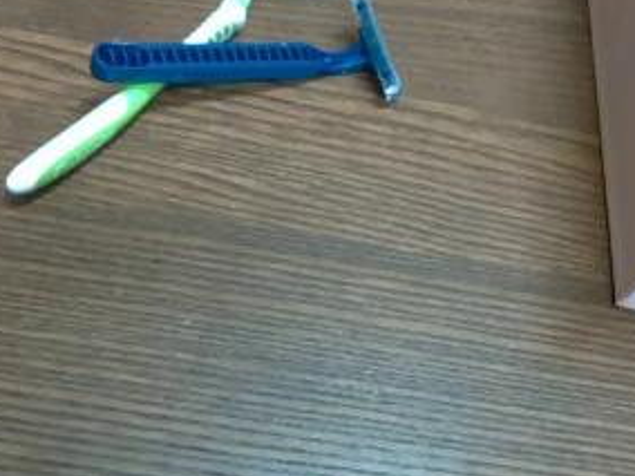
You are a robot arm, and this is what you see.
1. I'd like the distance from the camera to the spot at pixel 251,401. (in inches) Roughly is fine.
The spot at pixel 251,401 sits about 8 inches away.
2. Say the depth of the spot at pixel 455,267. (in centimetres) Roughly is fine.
The camera is 24 centimetres from the spot at pixel 455,267.
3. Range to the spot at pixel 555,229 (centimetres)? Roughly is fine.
That's 26 centimetres.
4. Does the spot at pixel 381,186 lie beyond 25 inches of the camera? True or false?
False.
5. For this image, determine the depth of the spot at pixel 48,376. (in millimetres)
Maybe 194 millimetres.
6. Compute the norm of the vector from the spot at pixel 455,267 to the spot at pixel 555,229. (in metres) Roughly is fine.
Just about 0.05 metres.
